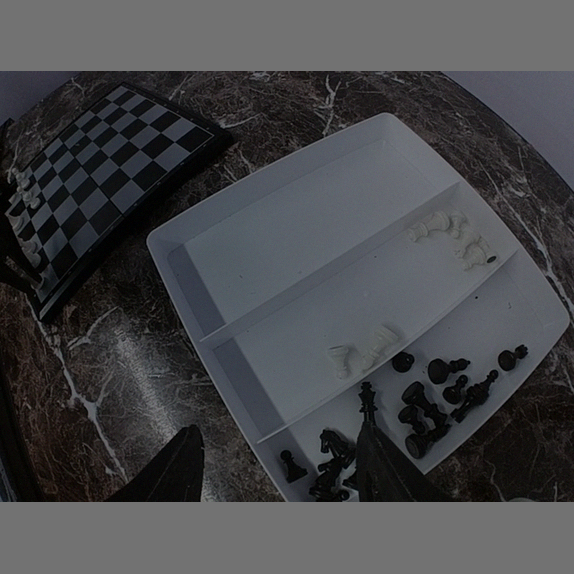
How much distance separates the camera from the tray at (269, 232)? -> 26.6 centimetres
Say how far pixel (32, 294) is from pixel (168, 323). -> 15.4 centimetres
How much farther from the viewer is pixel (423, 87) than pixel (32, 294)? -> 8.9 centimetres
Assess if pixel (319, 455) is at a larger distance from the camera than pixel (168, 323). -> no
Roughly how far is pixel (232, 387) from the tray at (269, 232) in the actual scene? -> 13.3 centimetres
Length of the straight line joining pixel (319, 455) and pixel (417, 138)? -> 28.9 centimetres
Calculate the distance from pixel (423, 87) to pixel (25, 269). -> 51.6 centimetres
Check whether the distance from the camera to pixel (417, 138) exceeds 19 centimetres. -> yes
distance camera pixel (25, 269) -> 21.9 centimetres
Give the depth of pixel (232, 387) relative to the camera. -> 22.3 centimetres
